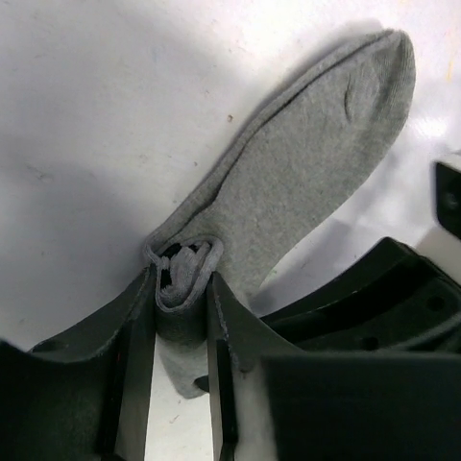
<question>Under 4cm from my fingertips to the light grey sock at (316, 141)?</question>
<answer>no</answer>
